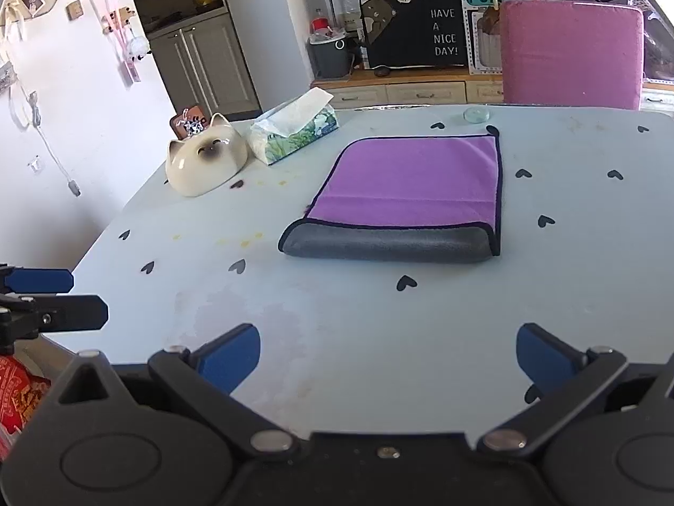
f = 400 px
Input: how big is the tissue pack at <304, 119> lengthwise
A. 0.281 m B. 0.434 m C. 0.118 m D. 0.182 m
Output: D
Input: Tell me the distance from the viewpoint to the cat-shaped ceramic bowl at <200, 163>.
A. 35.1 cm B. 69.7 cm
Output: B
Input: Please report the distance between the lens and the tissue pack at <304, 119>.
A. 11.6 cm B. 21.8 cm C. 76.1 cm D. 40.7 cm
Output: C
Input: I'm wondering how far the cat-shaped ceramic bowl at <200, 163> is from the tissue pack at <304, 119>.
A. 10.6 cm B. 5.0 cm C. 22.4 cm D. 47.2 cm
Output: C
